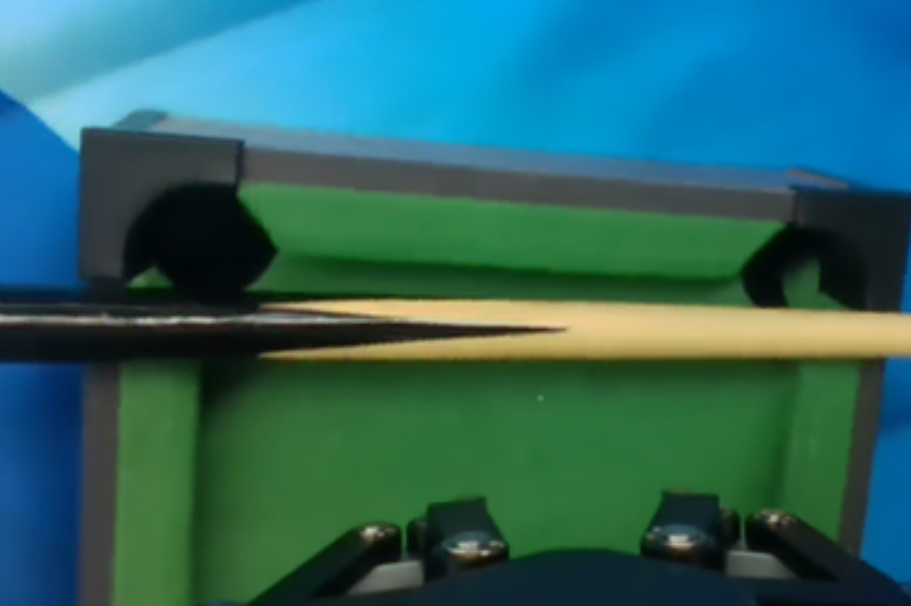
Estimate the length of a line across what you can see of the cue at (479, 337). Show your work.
Real span ≈ 1.6 cm
Edges: (479, 300), (479, 360)
Span in pixels = 360 - 300 = 60 px
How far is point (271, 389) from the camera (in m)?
0.313
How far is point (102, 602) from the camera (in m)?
0.295
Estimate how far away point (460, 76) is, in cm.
36.5
